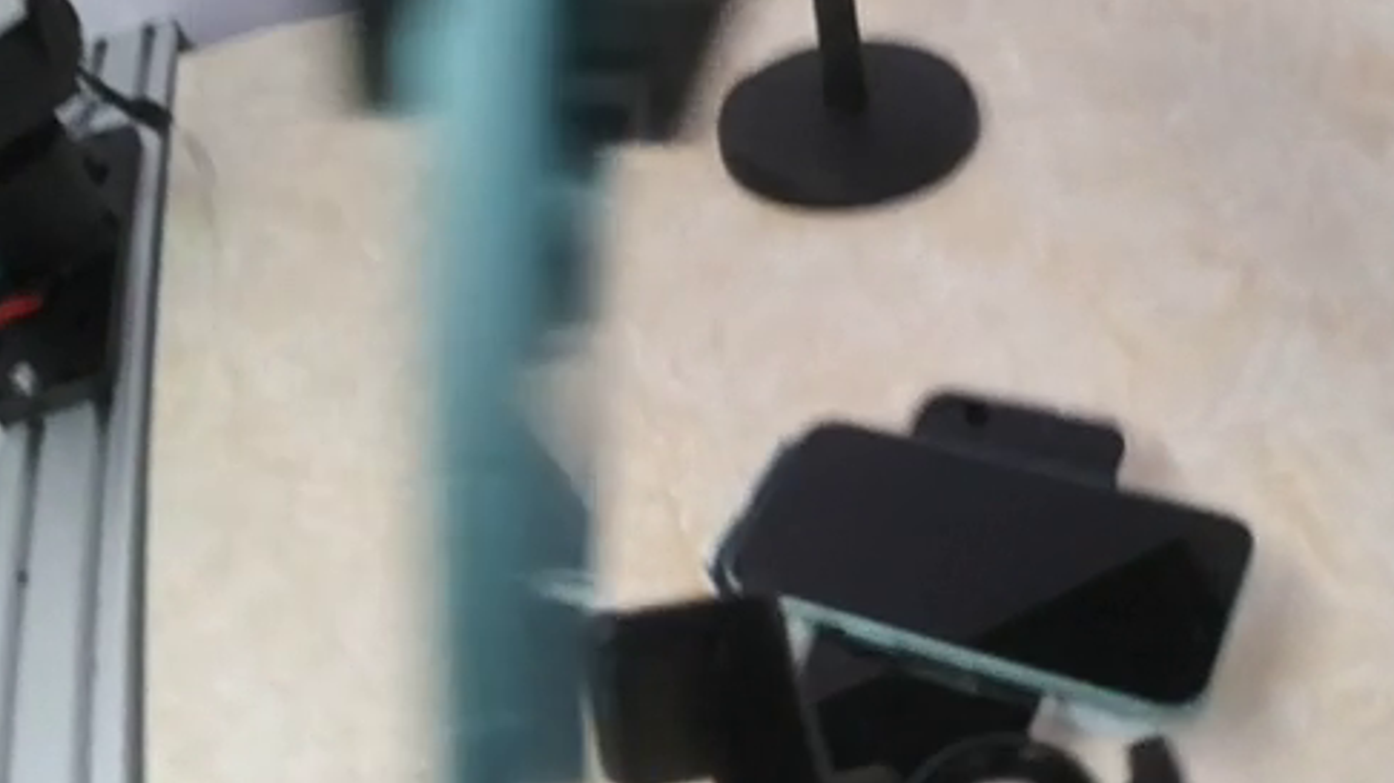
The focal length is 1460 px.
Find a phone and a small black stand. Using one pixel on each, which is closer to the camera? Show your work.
Phone: at (1042, 580), depth ≈ 41.1 cm
Small black stand: at (844, 127), depth ≈ 61.0 cm
Compare the depths: 41.1 < 61.0
Closer: phone
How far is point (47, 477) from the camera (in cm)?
51.9
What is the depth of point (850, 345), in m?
0.535
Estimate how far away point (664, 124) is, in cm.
9.3
